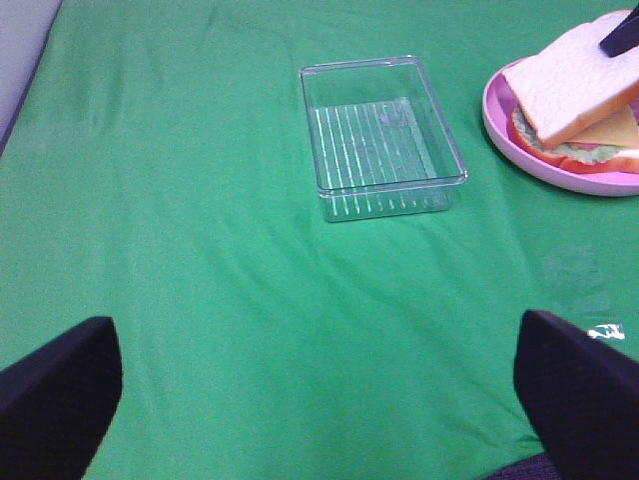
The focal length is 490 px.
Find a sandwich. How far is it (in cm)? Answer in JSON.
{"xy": [573, 119], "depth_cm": 46.2}
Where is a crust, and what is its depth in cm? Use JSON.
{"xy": [617, 164], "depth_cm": 47.6}
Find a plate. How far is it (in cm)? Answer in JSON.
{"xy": [500, 100], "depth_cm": 54.8}
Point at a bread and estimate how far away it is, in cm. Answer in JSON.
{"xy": [569, 85], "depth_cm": 47.2}
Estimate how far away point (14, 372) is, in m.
0.090
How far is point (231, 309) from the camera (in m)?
0.406
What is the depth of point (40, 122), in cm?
56.4
